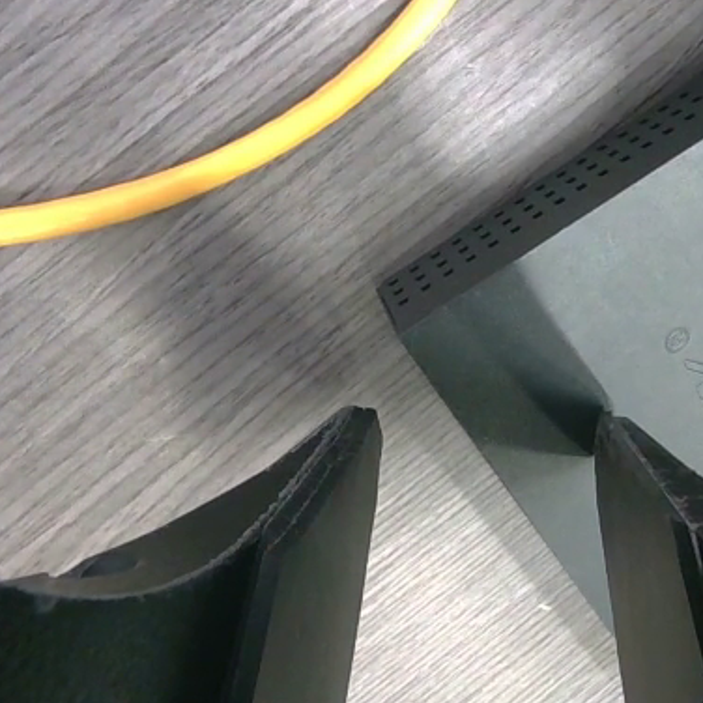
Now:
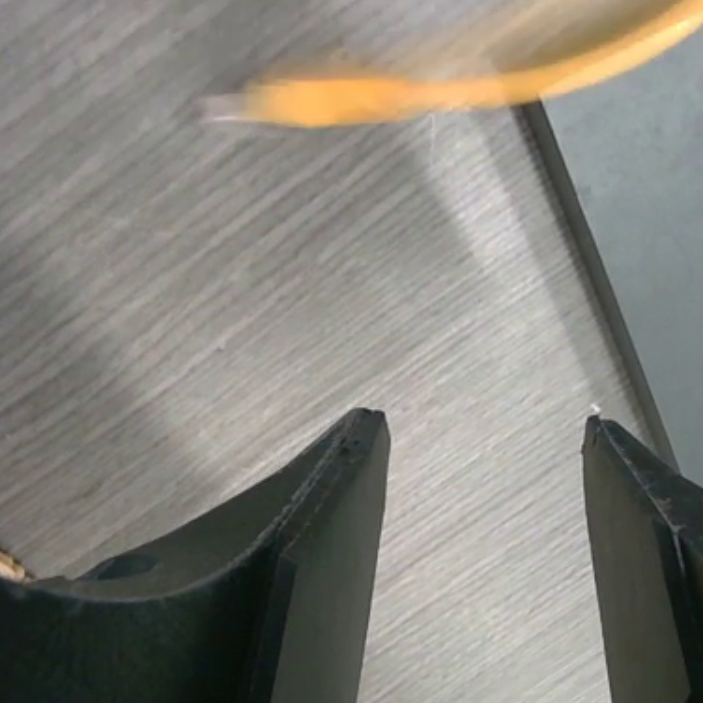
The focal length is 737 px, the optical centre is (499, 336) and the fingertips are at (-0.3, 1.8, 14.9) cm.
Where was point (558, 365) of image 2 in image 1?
[498, 574]
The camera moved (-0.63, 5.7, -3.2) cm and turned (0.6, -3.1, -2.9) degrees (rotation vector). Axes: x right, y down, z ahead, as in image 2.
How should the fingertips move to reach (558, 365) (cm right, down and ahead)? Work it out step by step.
Match in image 1: (498, 574)
Lens distortion: small
Corrected for the turn = (498, 574) rotated by (-0.6, 3.1, 2.9) degrees = (526, 583)
Shift in y = 583 - 365 = 218 px
Pixels from centre = 583 - 336 = 247 px
Depth = (focal length × move down - pixels from centre × move ahead) / shift = (737 × 5.7 - 247 × (-3.2)) / 218 = (4200.9 - (-790.4)) / 218 = 4991.3 / 218 = 22.9 cm
Right of the camera = (x - centre x) × depth / focal length = (558 - 499) × 22.9 / 737 = 1.8 cm
Down from the camera = (y - centre y) × depth / focal length = (365 - 336) × 22.9 / 737 = 0.9 cm
From the fingertips = (right, down, depth) - fingertips = (1.8, 0.9, 22.9) - (-0.3, 1.8, 14.9) = (2.1, -0.9, 8.0) cm
Is that point where the fingertips would close? no
